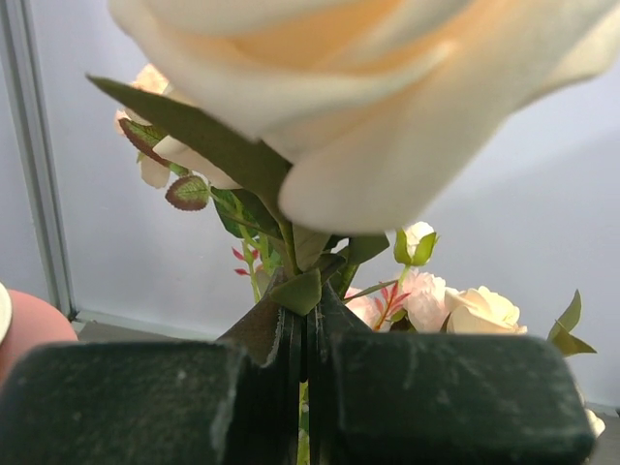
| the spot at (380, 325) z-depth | 263mm |
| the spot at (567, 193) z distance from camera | 572mm |
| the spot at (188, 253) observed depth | 662mm |
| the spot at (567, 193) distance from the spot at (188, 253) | 617mm |
